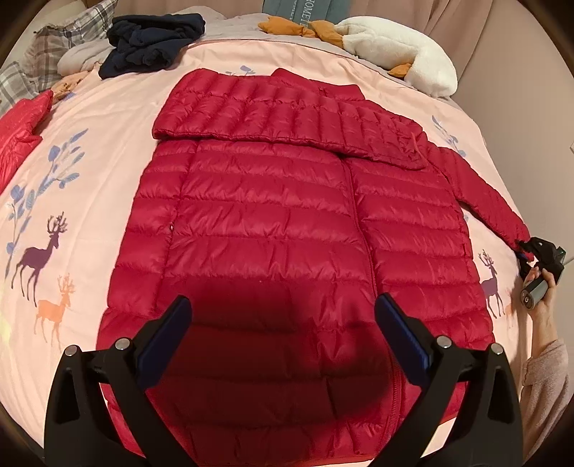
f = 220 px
what is distance of the whole red jacket at (273, 252) to the camera
Roughly is fine. Tell me briefly. Estimated at 163 mm.
what is distance of point (339, 417) to the camera
Roughly is fine. Tell me briefly. Estimated at 100 mm.
what is distance of point (459, 201) to the camera
Roughly is fine. Tell me briefly. Estimated at 301 mm.
what is distance of point (177, 146) to the camera
Roughly is fine. Tell me briefly. Estimated at 213 mm.
what is distance of point (410, 293) to the camera
Roughly is fine. Tell me briefly. Estimated at 160 mm.
